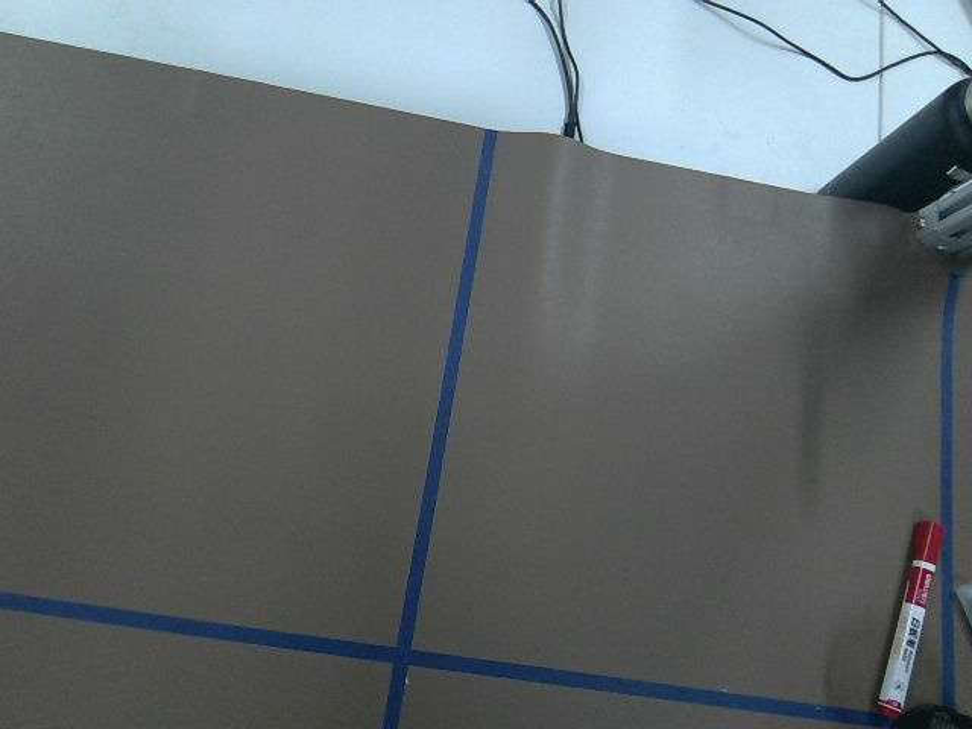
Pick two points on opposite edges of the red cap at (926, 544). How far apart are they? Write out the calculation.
Real size ~ 3.1 cm
Edge pixels: (923, 561), (931, 521)
Apparent size = sqrt((931 - 923)**2 + (561 - 521)**2) = 41 px
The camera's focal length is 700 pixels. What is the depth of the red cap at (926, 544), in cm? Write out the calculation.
Depth = focal length * real size / apparent size = 700 * 3.1 / 41 = 52.9 cm
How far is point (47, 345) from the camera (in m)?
0.49
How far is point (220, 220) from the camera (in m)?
0.53
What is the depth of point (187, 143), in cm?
53.5
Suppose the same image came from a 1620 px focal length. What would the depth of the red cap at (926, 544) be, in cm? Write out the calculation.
Depth = focal length * real size / apparent size = 1620 * 3.1 / 41 = 122.5 cm
